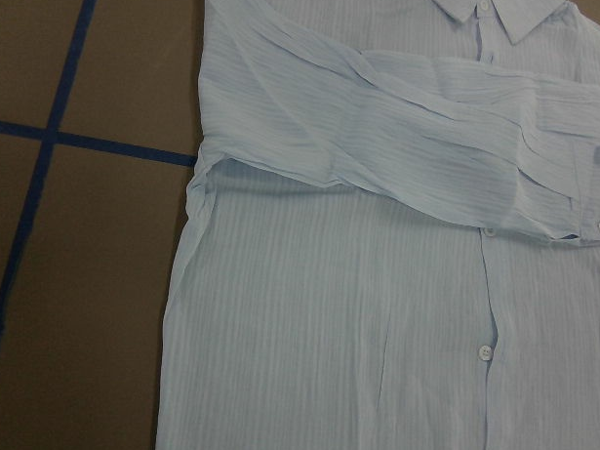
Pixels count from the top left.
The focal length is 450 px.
- Is pixel <77, 440> further away from the camera than pixel <295, 278>?
- No.
- Is pixel <289, 17> further away from the camera than pixel <57, 103>?
- Yes.
- Is pixel <45, 387> further away from the camera than pixel <433, 382>?
- No.
- Is it more than 80 centimetres from the camera to pixel <378, 168>?
- No.
- I'm wondering how far pixel <295, 278> is from pixel <45, 387>. Answer in centimeters. Answer in a sentence.
- It's about 18.8 centimetres.
